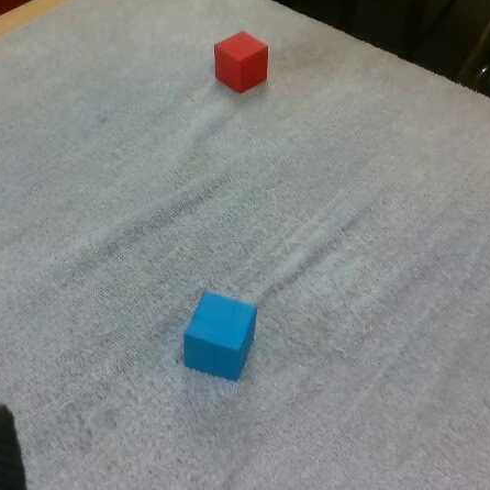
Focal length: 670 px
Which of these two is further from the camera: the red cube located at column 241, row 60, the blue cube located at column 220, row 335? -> The red cube.
